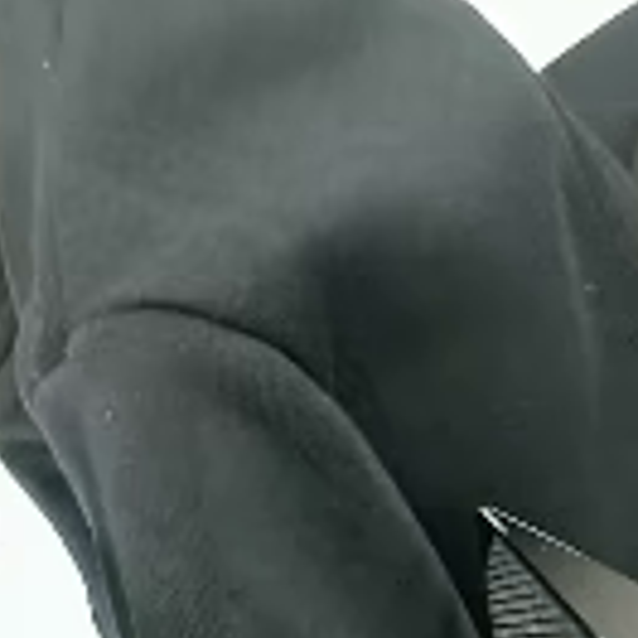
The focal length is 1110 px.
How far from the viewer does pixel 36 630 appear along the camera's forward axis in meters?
0.451

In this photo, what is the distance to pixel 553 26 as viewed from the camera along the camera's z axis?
0.611 meters

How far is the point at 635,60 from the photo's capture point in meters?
0.521

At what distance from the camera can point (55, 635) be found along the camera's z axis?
44.4 cm

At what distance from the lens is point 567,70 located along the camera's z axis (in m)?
0.537

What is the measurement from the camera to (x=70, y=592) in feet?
1.500
